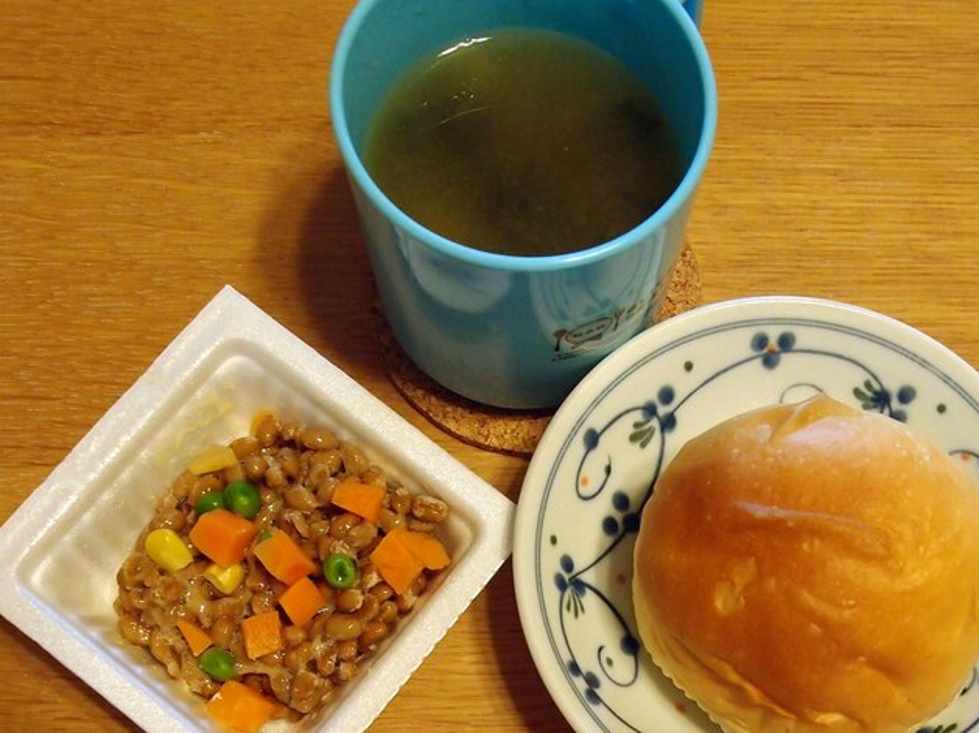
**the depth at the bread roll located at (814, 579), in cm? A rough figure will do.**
Around 42cm

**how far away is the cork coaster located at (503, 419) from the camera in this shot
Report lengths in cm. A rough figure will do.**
Around 50cm

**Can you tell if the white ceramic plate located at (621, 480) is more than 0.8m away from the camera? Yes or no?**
No

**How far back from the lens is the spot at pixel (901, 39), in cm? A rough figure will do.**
Around 55cm

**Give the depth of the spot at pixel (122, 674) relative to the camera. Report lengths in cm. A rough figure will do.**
Around 45cm

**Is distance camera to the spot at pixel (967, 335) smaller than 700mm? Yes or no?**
Yes

